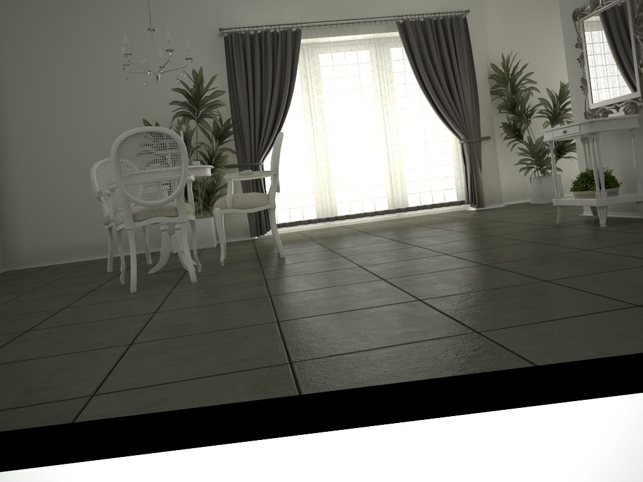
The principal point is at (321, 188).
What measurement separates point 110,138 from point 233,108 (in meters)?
1.55

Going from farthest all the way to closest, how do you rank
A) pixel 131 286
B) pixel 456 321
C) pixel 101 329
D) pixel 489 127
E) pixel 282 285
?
pixel 489 127, pixel 131 286, pixel 282 285, pixel 101 329, pixel 456 321

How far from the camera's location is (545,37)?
8.05 meters

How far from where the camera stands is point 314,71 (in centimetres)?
718

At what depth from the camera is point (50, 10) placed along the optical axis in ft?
22.3

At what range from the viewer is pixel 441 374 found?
1457 millimetres

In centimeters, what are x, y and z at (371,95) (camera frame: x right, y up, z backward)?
(65, 122, -725)

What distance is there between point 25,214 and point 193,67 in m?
2.71

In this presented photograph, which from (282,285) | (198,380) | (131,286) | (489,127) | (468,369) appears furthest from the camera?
(489,127)

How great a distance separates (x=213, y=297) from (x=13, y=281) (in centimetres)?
323

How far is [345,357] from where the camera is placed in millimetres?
1704

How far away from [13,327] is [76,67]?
15.5ft

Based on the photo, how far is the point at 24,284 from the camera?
4876 mm

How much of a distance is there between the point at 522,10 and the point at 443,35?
64.0 inches

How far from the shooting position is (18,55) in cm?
672

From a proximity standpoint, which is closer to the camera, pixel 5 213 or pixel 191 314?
pixel 191 314

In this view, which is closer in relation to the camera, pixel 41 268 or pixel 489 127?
pixel 41 268

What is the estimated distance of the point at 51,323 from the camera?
2.86 meters

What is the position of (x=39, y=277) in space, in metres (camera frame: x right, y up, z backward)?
(-2.74, -0.86, -5.39)

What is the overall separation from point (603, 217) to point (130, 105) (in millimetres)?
5416

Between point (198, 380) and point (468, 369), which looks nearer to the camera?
point (468, 369)

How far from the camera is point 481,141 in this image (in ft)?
24.8

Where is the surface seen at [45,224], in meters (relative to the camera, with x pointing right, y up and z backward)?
(-3.35, -0.44, -6.73)
